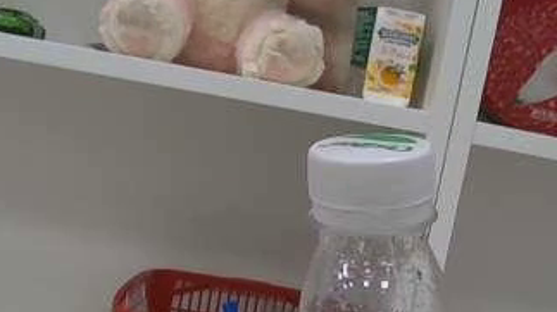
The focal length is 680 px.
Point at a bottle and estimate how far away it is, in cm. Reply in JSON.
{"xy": [390, 21], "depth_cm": 56.9}
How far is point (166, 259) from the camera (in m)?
0.80
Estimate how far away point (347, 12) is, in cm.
66.6
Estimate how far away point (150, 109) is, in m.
0.76
